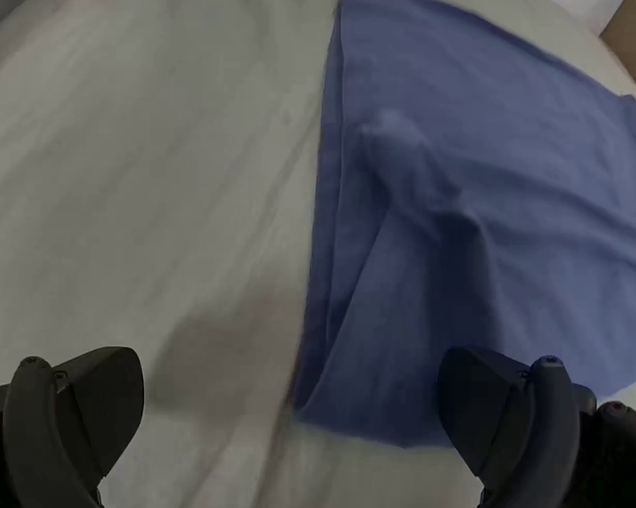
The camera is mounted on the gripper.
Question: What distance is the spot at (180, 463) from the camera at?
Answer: ~0.088 metres

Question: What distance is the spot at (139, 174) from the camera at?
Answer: ~0.121 metres

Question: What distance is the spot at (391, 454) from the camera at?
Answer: ~0.103 metres

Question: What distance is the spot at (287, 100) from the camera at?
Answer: ~0.146 metres

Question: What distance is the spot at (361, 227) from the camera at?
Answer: ~0.129 metres

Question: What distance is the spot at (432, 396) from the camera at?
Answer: ~0.110 metres

